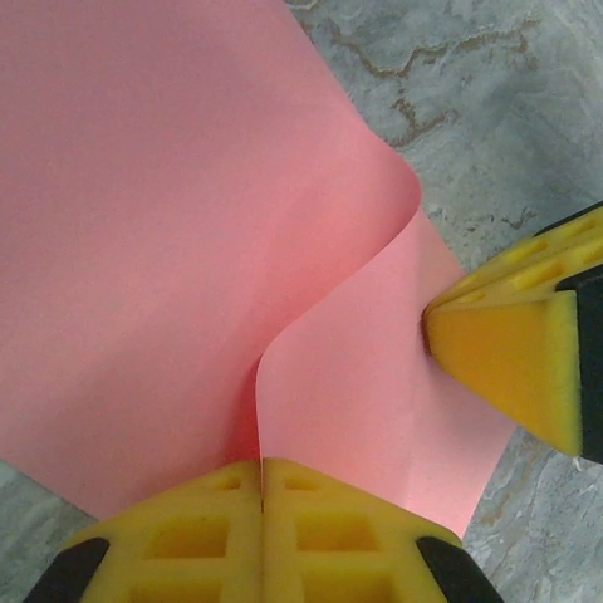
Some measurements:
Prompt: In the wrist camera image, what side-to-side and up-down translation aligns the tool tip with the pink-red paper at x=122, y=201? Use cm. No need to be exact. Don't use digits.
Response: two centimetres left, five centimetres up

